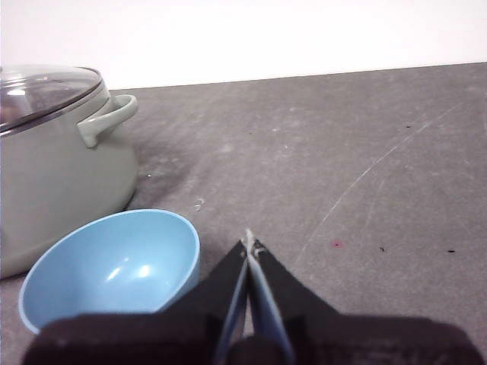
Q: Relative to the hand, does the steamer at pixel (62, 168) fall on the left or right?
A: Left.
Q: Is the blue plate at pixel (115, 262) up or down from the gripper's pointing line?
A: Down.
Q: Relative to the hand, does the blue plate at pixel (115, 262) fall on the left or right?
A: Left.
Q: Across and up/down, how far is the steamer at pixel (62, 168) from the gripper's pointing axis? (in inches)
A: 6.2 in to the left; 0.9 in down.
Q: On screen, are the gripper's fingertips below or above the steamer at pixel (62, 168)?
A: Below.
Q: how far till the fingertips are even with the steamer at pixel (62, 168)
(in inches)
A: Roughly 6.3 in.
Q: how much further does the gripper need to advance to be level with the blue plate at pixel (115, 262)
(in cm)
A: Roughly 12.6 cm.
